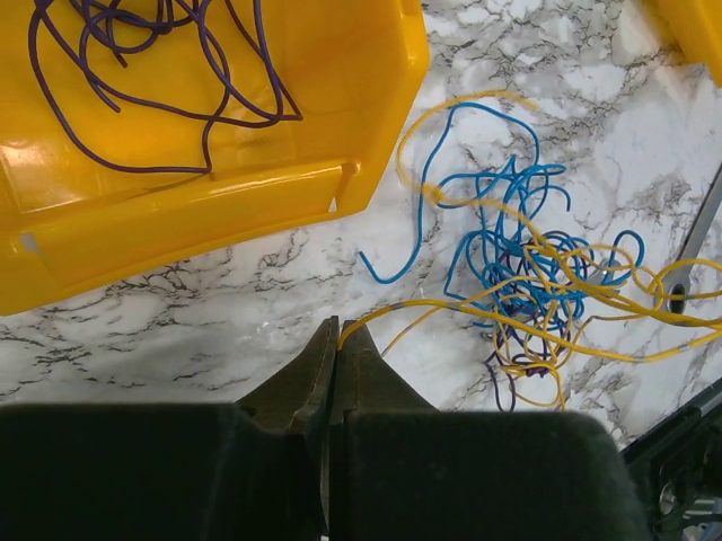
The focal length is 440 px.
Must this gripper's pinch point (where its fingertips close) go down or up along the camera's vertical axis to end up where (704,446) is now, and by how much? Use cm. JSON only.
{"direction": "down", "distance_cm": 15.0}

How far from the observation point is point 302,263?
19.2 centimetres

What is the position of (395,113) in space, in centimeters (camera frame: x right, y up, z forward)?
(0.9, 4.9, 13.3)

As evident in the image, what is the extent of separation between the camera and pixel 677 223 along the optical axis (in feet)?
1.27

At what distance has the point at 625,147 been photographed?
1.085 feet

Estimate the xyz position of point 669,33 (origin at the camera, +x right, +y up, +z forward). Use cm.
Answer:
(24.8, 19.7, 35.5)

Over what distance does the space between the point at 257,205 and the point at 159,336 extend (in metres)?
0.07

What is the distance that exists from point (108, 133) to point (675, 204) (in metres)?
0.43

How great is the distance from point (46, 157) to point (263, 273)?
0.270 ft

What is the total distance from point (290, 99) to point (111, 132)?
0.214 ft

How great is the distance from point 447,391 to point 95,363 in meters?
0.17

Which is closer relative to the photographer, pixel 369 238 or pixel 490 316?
pixel 369 238

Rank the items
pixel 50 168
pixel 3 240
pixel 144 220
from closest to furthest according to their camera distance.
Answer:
pixel 3 240 < pixel 144 220 < pixel 50 168

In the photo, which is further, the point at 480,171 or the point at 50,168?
the point at 480,171

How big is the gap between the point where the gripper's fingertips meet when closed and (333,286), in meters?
0.05

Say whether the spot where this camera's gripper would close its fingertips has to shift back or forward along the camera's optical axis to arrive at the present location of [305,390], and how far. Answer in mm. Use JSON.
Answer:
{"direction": "back", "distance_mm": 63}

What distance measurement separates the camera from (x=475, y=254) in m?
0.25

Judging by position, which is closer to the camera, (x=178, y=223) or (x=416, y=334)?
(x=178, y=223)

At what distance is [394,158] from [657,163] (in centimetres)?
27.0

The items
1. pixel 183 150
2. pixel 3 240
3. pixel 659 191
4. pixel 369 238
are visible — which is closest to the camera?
pixel 3 240

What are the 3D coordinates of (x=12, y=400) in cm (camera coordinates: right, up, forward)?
(-11.3, -4.0, 14.0)

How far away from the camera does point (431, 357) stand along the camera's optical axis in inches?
9.35

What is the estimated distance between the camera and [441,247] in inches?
9.26

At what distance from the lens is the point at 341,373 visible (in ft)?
0.32

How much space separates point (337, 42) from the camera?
14.0 centimetres

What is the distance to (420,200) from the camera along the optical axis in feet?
0.74

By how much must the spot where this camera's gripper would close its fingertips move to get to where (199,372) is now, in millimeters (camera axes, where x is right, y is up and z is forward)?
(-58, -19, 22)
